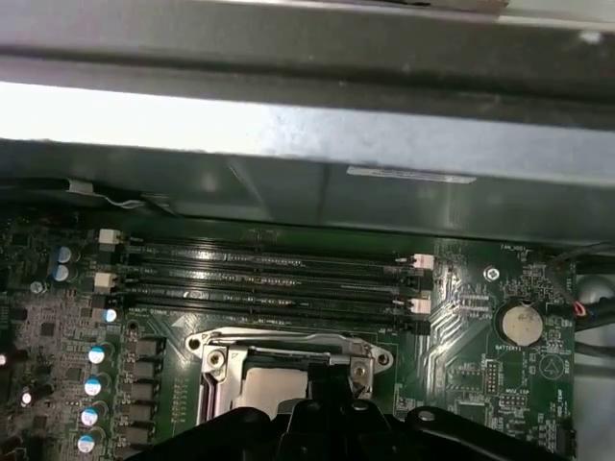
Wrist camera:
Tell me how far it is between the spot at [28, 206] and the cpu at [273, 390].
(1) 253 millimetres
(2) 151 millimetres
2
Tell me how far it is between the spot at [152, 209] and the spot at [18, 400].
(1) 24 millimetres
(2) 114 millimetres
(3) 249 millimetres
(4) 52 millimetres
2
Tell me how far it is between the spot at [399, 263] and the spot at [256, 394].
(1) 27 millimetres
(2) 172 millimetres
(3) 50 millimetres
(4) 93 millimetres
4
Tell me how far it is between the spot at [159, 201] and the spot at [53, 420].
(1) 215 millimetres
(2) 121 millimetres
2
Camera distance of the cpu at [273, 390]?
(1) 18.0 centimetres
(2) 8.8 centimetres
1
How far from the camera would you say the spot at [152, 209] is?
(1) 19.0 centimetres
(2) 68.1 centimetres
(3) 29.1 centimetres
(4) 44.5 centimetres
1
